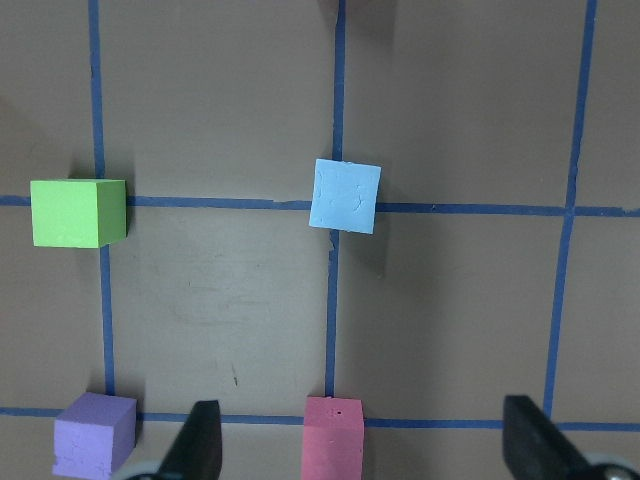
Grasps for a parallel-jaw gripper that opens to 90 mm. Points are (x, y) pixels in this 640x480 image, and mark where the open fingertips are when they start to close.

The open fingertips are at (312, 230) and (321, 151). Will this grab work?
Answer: Yes

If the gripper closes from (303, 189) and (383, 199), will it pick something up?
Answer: Yes

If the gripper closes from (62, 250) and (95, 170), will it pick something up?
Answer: Yes

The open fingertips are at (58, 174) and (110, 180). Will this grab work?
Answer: No

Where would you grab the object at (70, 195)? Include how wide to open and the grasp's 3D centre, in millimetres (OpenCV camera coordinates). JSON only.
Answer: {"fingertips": [[73, 168], [86, 252]], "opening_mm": 83, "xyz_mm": [-239, -30, 456]}

